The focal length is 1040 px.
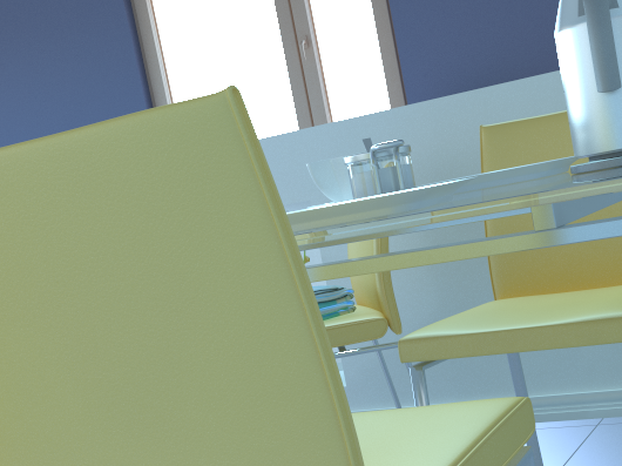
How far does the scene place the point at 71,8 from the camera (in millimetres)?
5756

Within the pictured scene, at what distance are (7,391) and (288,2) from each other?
4.53 metres

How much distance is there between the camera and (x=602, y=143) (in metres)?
1.25

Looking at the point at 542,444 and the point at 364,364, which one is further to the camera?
the point at 364,364

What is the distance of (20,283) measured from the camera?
0.77 metres

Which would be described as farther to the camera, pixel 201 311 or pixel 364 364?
pixel 364 364

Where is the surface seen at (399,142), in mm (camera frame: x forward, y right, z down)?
(1274, 108, -109)

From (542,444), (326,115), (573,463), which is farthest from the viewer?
(326,115)

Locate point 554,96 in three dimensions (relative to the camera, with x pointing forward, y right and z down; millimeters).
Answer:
(2346, 548, -305)

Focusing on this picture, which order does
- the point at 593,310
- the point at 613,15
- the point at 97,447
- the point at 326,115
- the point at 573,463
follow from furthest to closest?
the point at 326,115 > the point at 573,463 > the point at 593,310 > the point at 613,15 > the point at 97,447

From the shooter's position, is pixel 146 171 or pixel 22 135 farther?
pixel 22 135

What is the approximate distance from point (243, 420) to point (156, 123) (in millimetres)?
216

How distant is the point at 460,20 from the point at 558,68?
0.50 metres

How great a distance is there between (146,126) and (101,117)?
17.1 feet

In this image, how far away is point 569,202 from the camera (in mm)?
982

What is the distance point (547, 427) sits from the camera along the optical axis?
7.79 ft

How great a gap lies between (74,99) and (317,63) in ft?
4.89

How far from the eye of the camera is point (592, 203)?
1.05m

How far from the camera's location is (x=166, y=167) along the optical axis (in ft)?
2.26

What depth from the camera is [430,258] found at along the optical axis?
3.26 feet

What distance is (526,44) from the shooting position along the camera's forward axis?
4586 mm

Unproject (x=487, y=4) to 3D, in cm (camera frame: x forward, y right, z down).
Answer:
(465, 78, -101)

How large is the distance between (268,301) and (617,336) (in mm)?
884
